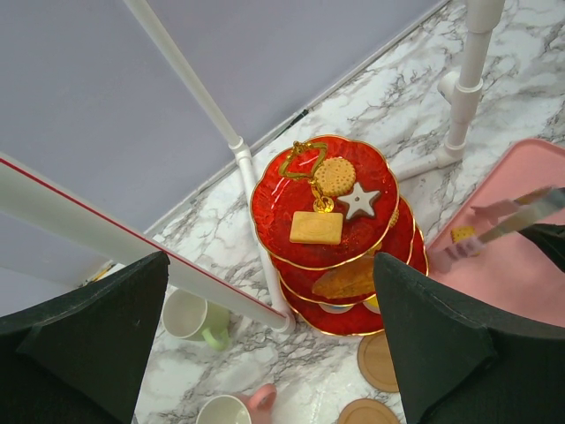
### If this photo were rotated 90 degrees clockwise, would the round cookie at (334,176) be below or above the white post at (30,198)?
below

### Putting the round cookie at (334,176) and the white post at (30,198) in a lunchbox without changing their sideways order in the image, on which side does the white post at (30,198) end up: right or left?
left

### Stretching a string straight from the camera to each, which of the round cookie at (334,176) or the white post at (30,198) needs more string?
the round cookie

